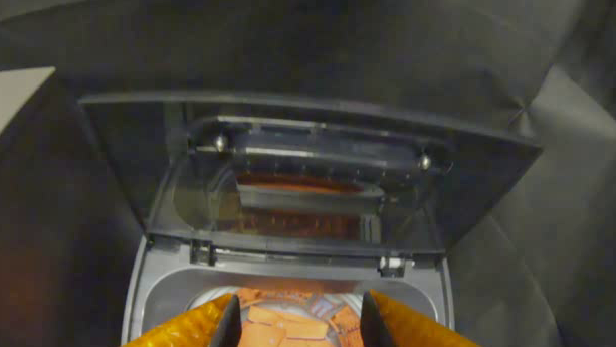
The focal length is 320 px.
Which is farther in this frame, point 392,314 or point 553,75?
point 553,75

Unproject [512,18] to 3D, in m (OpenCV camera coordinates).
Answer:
(0.359, -0.311, 0.416)

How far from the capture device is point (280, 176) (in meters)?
0.238

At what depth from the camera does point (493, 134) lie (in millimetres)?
213

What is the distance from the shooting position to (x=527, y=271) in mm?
524

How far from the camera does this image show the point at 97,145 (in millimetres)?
210

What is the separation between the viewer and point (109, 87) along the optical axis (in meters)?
0.558

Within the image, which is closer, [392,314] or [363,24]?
[392,314]

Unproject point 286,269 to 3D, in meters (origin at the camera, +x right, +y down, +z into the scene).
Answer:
(-0.023, 0.118, 0.335)

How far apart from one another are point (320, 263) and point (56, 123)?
314 millimetres

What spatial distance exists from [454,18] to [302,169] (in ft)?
1.612

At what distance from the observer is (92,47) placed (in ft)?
1.528

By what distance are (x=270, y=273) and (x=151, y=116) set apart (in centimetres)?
22.1

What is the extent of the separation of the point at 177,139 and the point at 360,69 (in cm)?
48.8

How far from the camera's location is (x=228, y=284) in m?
0.334

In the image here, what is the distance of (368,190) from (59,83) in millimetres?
287

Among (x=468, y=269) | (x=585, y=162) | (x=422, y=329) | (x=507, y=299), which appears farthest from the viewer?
(x=468, y=269)

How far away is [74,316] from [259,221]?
229 mm

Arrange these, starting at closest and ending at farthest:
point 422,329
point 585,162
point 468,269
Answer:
point 422,329, point 585,162, point 468,269

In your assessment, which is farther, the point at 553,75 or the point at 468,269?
the point at 468,269

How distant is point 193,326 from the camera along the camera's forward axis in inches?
4.39

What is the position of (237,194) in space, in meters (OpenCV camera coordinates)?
(-0.057, 0.020, 0.260)

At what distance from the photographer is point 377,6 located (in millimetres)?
490
